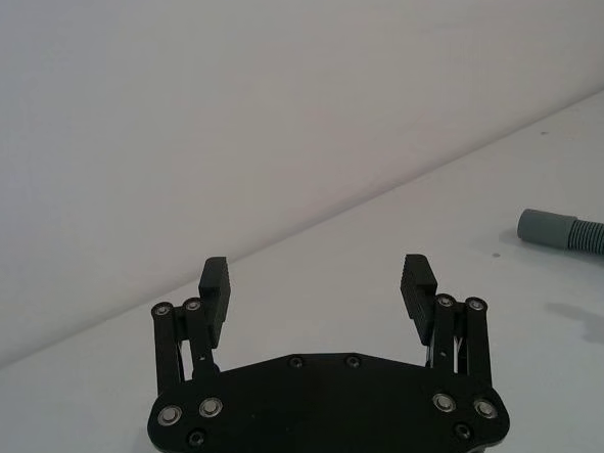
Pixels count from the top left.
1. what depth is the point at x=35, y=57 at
Looks like 25.5 centimeters.
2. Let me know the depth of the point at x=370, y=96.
It's 41.7 centimeters away.
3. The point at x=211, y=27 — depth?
Its depth is about 30.6 centimeters.
